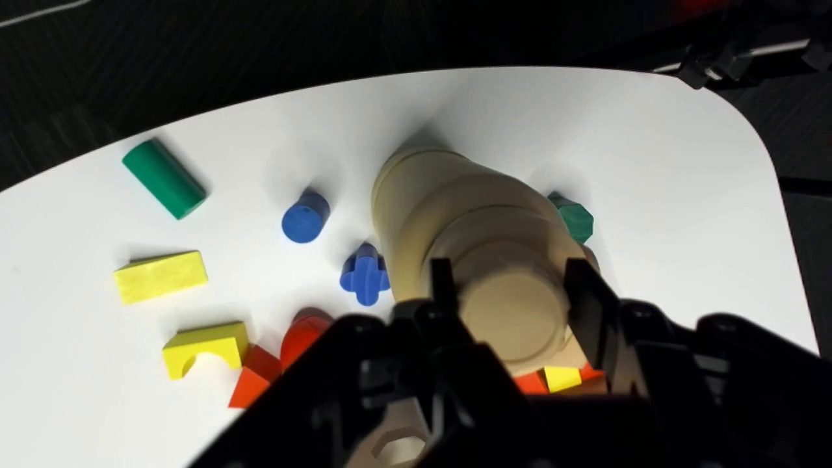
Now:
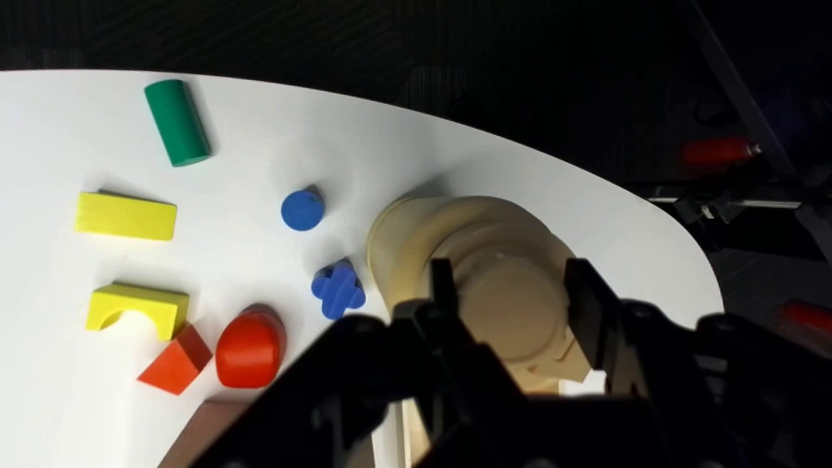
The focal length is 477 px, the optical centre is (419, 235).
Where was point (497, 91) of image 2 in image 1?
out of view
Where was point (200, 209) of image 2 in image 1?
[219, 246]
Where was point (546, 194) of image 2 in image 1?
[539, 108]
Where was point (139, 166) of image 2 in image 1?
[152, 228]
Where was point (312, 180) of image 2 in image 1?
[306, 183]
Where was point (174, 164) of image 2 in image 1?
[178, 217]
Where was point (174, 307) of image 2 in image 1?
[232, 338]
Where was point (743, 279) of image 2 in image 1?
[814, 79]
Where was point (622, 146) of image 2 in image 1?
out of view
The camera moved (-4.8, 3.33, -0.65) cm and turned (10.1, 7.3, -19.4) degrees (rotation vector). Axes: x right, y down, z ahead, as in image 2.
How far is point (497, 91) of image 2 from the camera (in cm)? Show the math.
In image 1: out of view, so can't triangulate
Estimated depth: about 122.0 cm
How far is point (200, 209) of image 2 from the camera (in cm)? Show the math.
In image 1: (219, 246)
Lens distortion: small
With the camera's turn undone = (219, 246) rotated by (-10.1, -7.3, 19.4) degrees = (136, 250)
Shift in x = 136 - 200 = -64 px
Pixels from centre = 136 - 419 = -283 px
Depth = (focal length * move right - pixels from centre * move ahead) / shift = (477 * (-4.8) - (-283) * (-0.65)) / (-64) = (-2289.6 - 183.95) / (-64) = -2473.55 / (-64) = 38.6 cm
